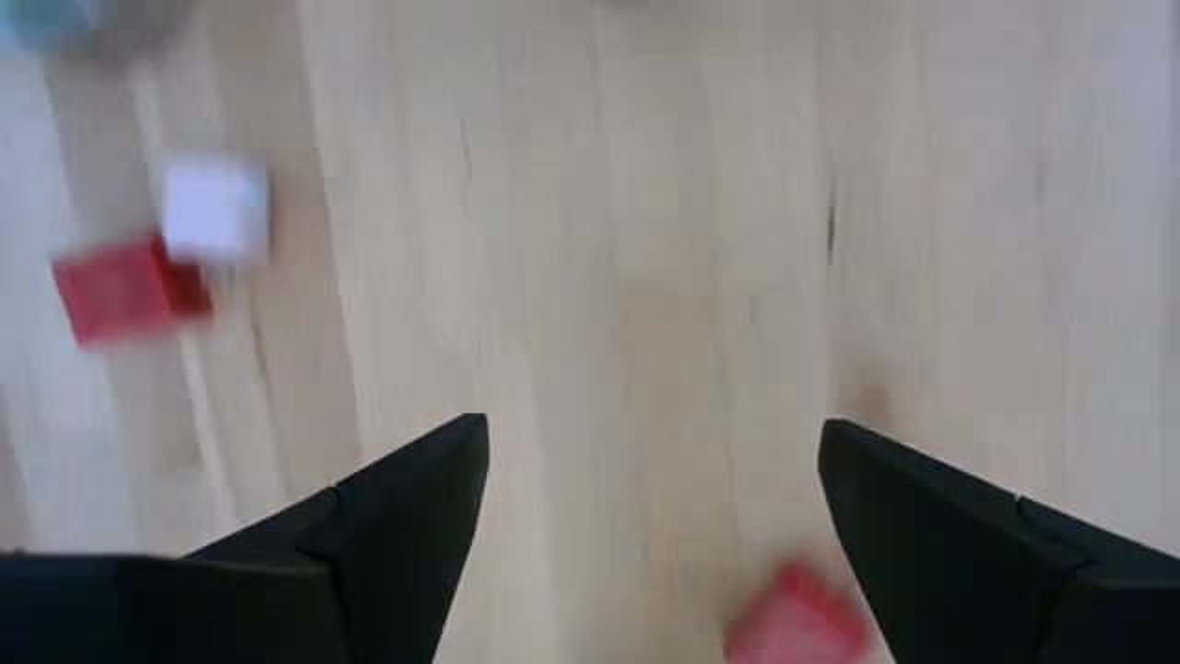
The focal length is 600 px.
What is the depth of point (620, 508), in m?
0.296
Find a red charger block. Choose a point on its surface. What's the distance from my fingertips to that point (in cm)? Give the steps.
Where the fingertips would meet: pixel (650, 443), depth ≈ 11.0 cm
Red charger block: pixel (129, 292), depth ≈ 28.2 cm
Forward = object depth - fingertip depth = 28.2 - 11.0 = 17.2 cm
Right of the fingertips ≈ -23.2 cm
Down from the fingertips ≈ -4.1 cm
Distance = √(forward² + right² + down²) = √(17.2² + (-23.2)² + (-4.1)²) = 29.2 cm
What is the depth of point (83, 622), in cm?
3.6
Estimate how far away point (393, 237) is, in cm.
29.2
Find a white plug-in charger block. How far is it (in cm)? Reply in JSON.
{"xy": [214, 183], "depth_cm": 27.2}
